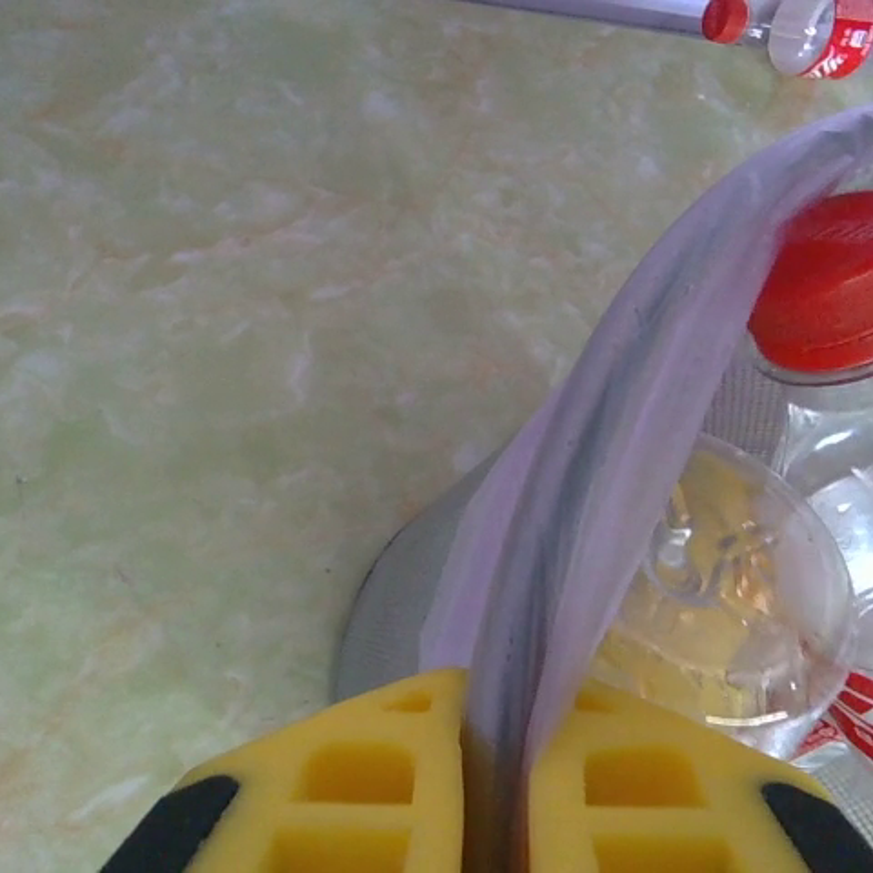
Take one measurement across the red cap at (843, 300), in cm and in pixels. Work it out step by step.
Actual span: about 2.9 cm
Edge pixels: (827, 197), (855, 368)
Span in pixels = sqrt((855 - 827)^2 + (368 - 197)^2) = 173 px
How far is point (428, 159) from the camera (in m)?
0.425
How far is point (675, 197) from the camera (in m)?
0.486
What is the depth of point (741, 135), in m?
0.524
